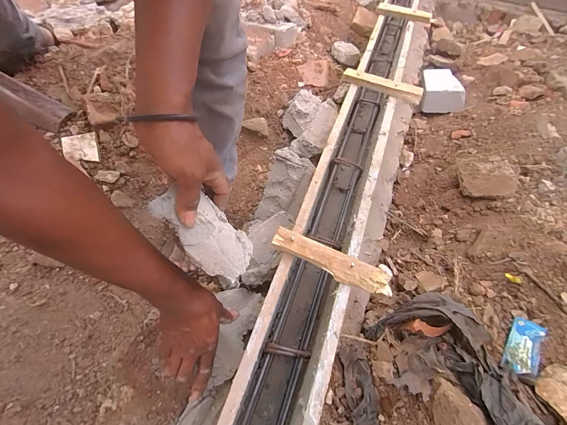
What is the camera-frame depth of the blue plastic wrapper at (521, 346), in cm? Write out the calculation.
Edge pixels: (530, 320), (517, 374)
Actual span parallel to the image plane ~ 8.9 cm
Span in the image = sqrt((530 - 517)**2 + (374 - 320)**2) = 56 px
Focal length ~ 280 px
Depth = focal length * actual span / span in the image = 280 * 8.9 / 56 = 44.5 cm
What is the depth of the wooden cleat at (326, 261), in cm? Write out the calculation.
Edge pixels: (272, 241), (390, 287)
Actual span parallel to the image plane ~ 18.1 cm
Span in the image = sqrt((390 - 272)**2 + (287 - 241)**2) = 127 px
Depth = focal length * actual span / span in the image = 280 * 18.1 / 127 = 39.9 cm
